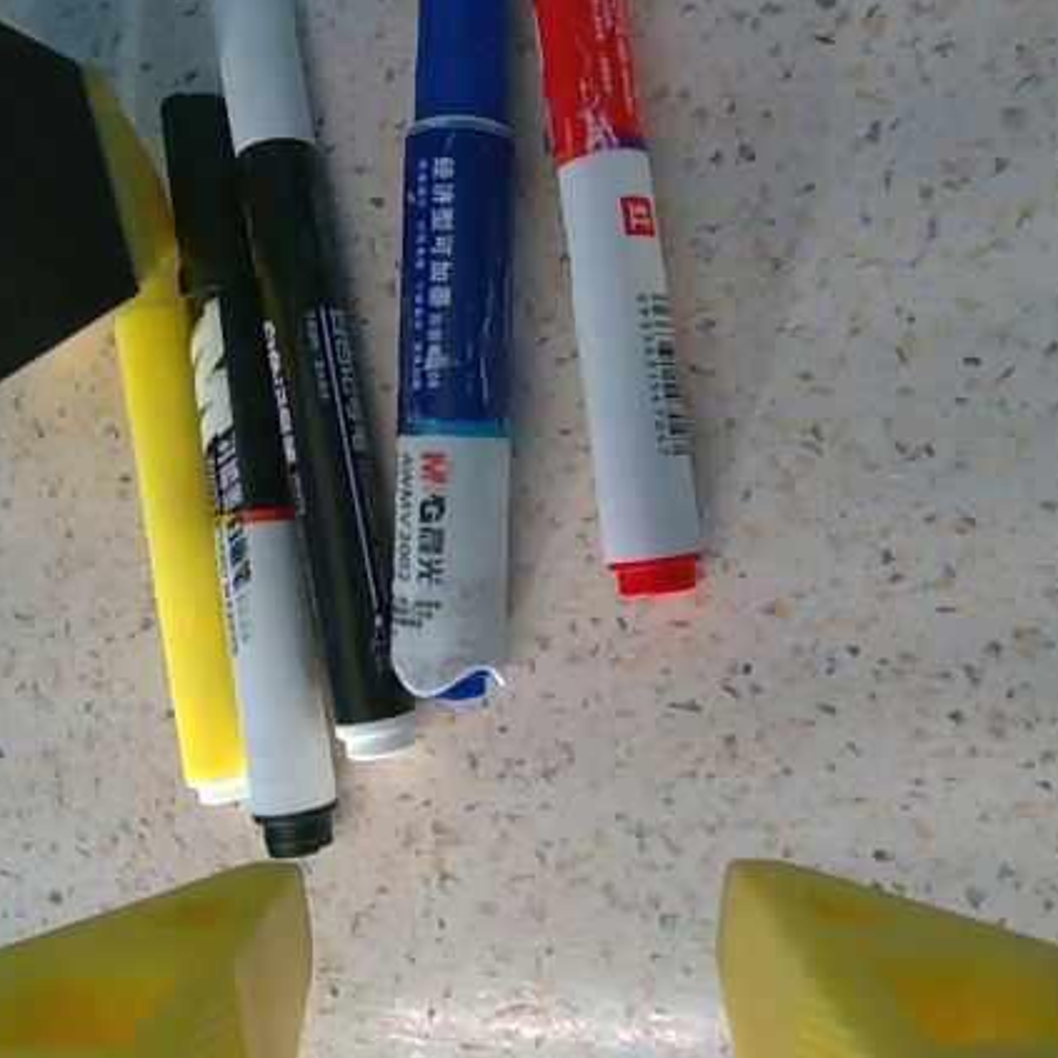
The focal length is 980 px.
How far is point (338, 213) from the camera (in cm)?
18.6
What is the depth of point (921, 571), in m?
0.150
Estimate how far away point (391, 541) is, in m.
0.185
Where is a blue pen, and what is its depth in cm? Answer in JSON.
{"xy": [453, 451], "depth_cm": 16.0}
